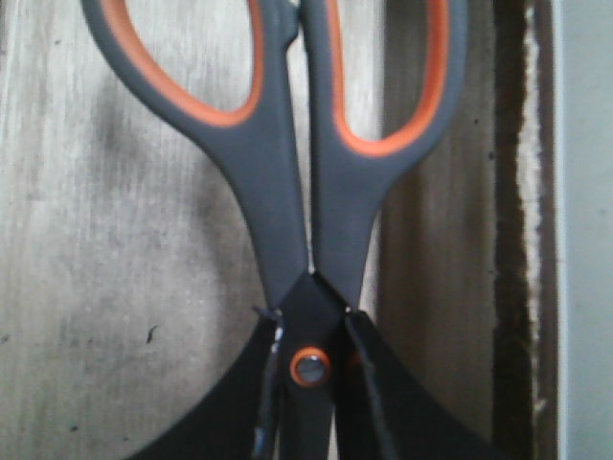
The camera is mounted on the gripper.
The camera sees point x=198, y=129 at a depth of 10 cm.
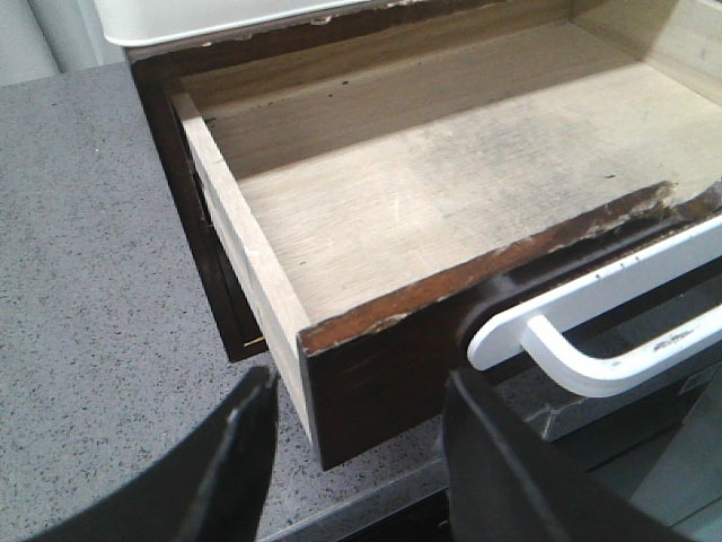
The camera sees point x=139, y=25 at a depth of 23 cm.
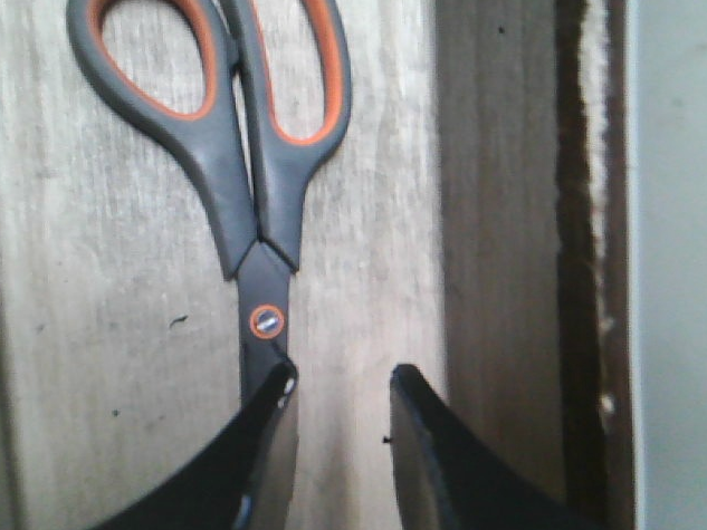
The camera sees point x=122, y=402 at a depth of 17 cm.
